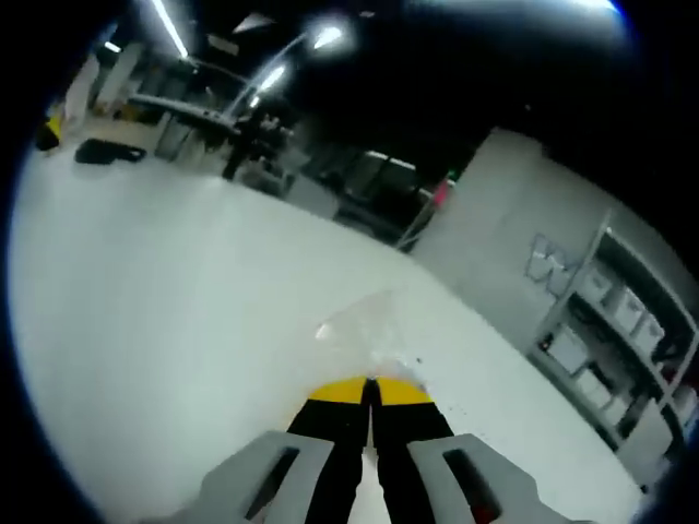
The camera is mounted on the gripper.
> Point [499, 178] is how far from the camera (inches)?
Its depth is about 91.2 in.
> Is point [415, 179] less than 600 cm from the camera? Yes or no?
yes
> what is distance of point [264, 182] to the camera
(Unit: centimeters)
286.3 cm, roughly.
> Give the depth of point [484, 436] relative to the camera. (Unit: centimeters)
Point [484, 436] sits about 17.8 cm away.
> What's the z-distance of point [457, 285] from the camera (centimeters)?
Around 257.8 cm.
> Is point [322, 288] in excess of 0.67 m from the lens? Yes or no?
no
